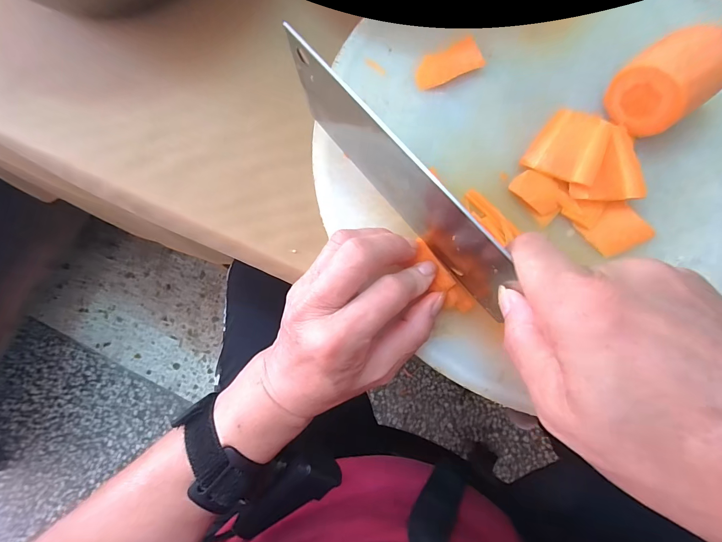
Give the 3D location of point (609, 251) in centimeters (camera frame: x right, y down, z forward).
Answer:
(15.6, -1.3, 22.2)

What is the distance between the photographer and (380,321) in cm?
17.3

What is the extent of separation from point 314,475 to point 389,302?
0.141 metres

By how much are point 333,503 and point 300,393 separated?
0.461 ft

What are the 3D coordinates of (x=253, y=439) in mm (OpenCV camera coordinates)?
(-63, 98, 206)

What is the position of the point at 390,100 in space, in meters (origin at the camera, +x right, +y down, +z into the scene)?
(0.021, -0.121, 0.249)

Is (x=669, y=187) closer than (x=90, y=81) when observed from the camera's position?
Yes

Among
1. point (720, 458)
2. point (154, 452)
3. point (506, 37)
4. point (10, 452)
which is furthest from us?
point (10, 452)

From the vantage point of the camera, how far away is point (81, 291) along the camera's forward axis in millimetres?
962

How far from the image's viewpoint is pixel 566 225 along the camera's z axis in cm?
22.7

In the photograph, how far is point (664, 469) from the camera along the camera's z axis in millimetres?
95

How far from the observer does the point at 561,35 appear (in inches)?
10.13

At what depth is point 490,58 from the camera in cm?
25.2

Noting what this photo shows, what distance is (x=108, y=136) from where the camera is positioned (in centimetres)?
25.1

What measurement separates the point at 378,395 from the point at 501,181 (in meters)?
0.761

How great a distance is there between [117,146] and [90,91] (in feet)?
0.177

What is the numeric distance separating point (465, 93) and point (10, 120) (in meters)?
0.330

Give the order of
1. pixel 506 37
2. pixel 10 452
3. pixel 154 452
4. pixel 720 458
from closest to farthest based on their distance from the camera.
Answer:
pixel 720 458 < pixel 154 452 < pixel 506 37 < pixel 10 452

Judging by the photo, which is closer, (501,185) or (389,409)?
(501,185)

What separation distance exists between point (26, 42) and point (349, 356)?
1.121 ft

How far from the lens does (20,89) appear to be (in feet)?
0.853

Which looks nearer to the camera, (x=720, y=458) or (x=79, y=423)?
(x=720, y=458)

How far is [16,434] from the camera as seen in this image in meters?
0.892
